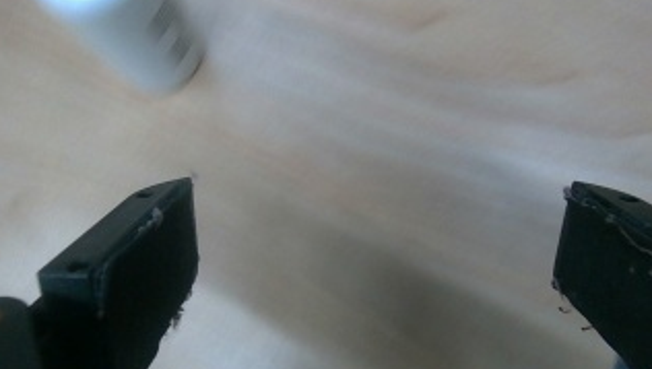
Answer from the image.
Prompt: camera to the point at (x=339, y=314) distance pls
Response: 14.2 cm

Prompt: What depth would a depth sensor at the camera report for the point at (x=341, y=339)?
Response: 14.0 cm

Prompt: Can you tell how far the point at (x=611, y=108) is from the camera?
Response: 15.5 cm

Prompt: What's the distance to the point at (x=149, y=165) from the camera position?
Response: 15.5 cm

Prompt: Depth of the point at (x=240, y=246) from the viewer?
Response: 14.8 cm

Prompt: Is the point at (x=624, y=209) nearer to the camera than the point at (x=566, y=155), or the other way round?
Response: the point at (x=624, y=209)

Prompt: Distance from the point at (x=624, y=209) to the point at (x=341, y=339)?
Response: 9.0 cm

